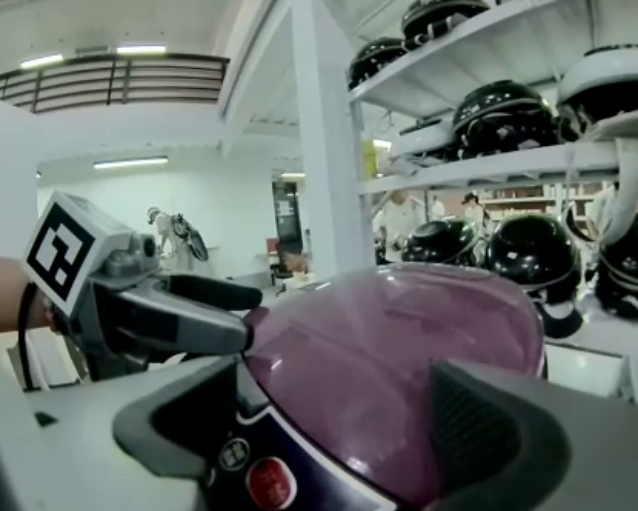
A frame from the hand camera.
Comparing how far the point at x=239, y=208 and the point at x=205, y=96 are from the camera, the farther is the point at x=239, y=208.
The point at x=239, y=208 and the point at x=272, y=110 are 6.9 feet apart.
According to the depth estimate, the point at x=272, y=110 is 9.2 feet from the camera.
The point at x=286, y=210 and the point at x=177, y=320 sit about 16.7 feet from each other.
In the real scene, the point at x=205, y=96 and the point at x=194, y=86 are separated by 0.7 feet, point to point.
